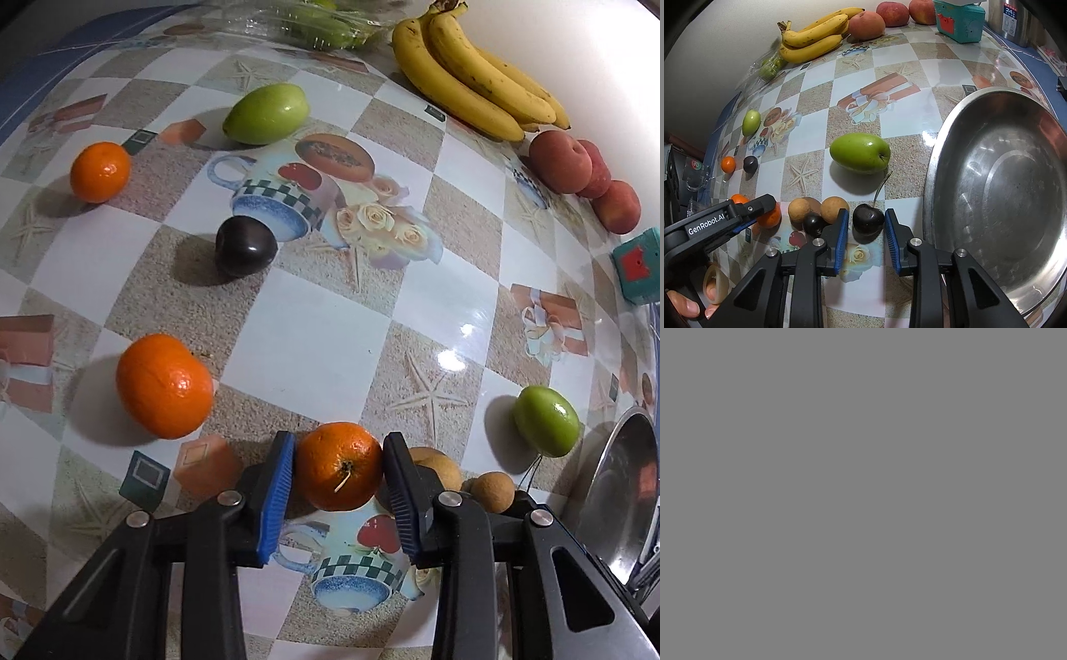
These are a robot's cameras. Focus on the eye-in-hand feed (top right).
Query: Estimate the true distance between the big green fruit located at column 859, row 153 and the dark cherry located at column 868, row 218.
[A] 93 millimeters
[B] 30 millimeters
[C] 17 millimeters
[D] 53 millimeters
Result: D
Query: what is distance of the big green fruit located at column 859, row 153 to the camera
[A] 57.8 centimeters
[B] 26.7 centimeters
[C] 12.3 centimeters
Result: C
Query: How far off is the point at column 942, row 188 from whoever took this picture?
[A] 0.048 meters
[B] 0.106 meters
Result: B
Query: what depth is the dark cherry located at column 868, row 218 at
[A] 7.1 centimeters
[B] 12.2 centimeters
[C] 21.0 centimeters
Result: B
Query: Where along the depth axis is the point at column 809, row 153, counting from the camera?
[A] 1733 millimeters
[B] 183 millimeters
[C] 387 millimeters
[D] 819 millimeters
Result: B
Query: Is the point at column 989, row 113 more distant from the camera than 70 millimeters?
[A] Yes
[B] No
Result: A
